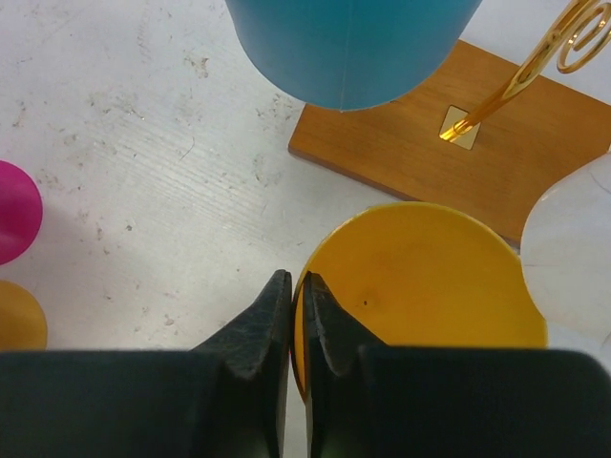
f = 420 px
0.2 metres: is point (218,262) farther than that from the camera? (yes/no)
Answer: Yes
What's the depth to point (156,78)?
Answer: I'd say 0.30 metres.
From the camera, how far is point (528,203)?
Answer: 0.29 metres, roughly.
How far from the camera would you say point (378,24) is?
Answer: Point (378,24) sits about 0.09 metres away.
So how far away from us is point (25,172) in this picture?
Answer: About 0.29 metres.
